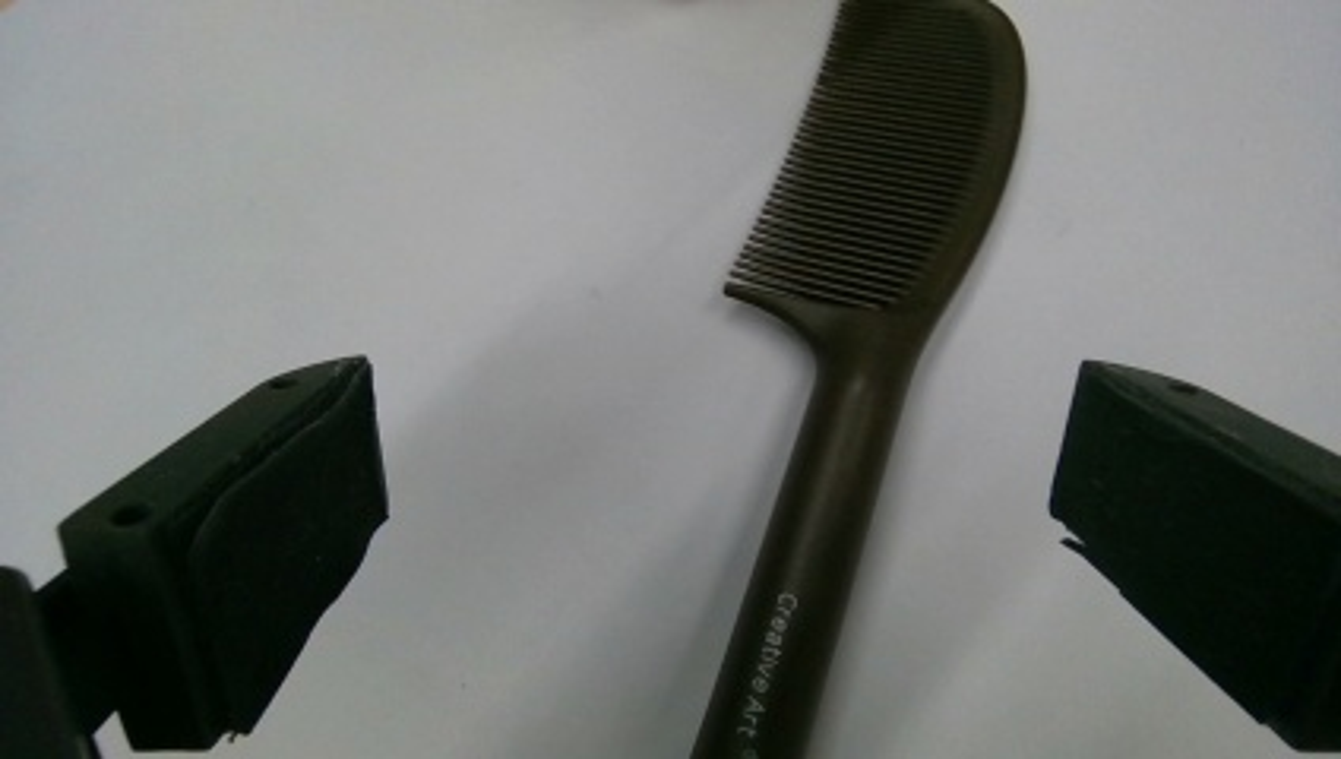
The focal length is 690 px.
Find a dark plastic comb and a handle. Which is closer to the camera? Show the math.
Dark plastic comb: pixel (890, 181), depth ≈ 16.4 cm
Handle: pixel (789, 624), depth ≈ 12.7 cm
Comparison: 12.7 < 16.4
Closer: handle
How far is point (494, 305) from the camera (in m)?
0.170
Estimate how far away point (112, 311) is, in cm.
18.1
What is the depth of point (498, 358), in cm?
16.5
